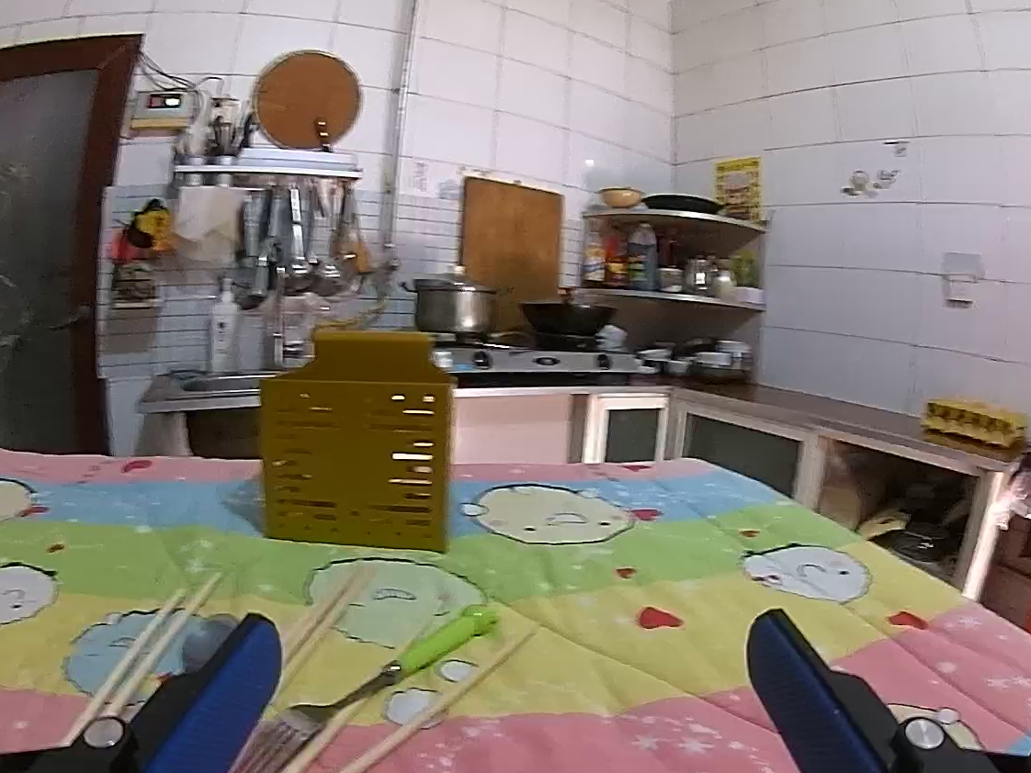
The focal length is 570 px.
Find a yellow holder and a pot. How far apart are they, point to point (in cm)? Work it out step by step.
Yellow holder: pixel (358, 428), depth ≈ 41.6 cm
Pot: pixel (450, 303), depth ≈ 154.3 cm
Gap across the image ≈ 39.4 cm
Depth gap = 154.3 - 41.6 = 112.7 cm
Distance = sqrt(gap across the image^2 + depth gap^2) = sqrt(39.4^2 + 112.7^2) = 119.4 cm
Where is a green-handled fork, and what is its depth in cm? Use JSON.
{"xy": [287, 734], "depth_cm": 21.4}
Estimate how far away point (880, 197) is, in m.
1.540
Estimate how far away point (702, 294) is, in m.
2.000
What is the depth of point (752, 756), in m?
0.205
